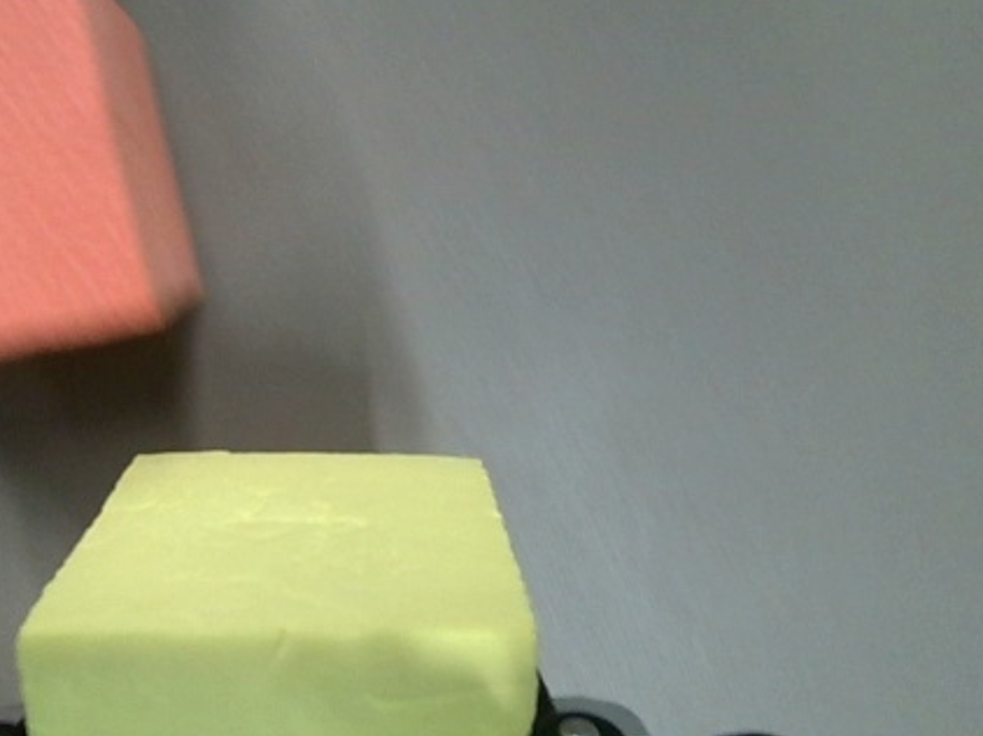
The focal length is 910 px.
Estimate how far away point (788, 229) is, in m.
0.214
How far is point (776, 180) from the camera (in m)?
0.213
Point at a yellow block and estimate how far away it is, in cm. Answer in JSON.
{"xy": [280, 648], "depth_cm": 10.7}
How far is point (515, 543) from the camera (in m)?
0.214
